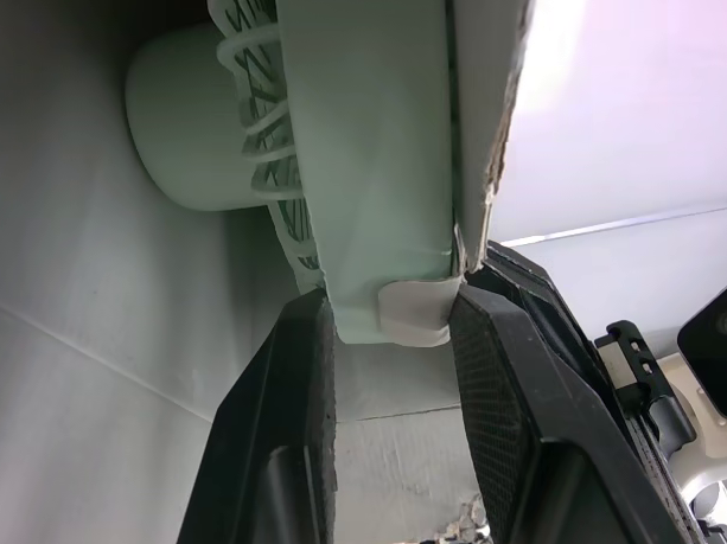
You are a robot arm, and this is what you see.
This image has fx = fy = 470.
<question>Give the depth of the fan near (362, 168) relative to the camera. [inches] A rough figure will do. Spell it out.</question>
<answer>three inches</answer>
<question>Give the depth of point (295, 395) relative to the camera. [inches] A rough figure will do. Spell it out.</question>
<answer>three inches</answer>
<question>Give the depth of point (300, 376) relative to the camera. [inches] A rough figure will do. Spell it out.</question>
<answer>three inches</answer>
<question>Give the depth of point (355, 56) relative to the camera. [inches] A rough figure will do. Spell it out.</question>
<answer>three inches</answer>
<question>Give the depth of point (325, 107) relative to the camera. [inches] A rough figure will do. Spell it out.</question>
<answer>three inches</answer>
